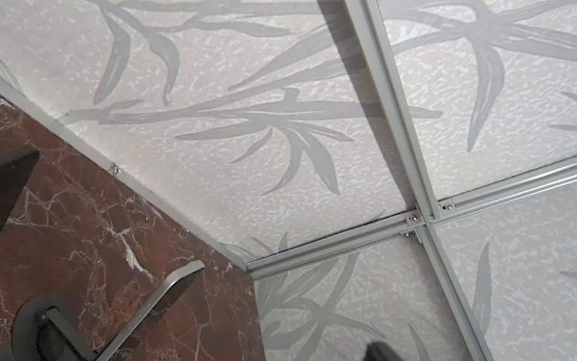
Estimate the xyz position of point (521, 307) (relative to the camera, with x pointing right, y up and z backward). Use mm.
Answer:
(374, -189, -878)

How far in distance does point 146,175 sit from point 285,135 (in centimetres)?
23.1

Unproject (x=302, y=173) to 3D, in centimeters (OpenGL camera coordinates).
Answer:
(1.8, 1.5, -79.0)

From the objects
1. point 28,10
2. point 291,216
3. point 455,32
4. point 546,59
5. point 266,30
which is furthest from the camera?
point 291,216

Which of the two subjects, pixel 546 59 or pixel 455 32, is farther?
pixel 546 59

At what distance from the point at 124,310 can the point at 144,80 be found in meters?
0.27

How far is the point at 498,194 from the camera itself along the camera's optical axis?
3.077ft

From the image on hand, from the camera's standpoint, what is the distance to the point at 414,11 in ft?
1.80

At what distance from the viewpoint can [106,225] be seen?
1.786 ft

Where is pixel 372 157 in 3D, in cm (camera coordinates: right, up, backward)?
(13.2, 4.1, -79.5)

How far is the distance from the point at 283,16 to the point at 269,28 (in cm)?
2.1

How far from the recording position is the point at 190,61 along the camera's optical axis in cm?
51.7

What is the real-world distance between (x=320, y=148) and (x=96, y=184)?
14.23 inches

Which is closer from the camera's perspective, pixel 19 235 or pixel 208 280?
pixel 19 235

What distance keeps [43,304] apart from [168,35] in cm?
30.2

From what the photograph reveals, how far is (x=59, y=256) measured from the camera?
0.45 m

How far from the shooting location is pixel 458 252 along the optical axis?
3.085 feet

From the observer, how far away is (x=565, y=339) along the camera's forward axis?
84.6 centimetres

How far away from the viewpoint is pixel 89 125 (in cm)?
55.8

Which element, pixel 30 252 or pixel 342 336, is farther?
pixel 342 336

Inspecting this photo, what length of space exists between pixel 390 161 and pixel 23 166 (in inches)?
25.73

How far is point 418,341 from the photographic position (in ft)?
2.98

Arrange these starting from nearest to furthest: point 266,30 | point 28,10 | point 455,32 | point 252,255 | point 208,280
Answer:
point 28,10
point 266,30
point 455,32
point 208,280
point 252,255
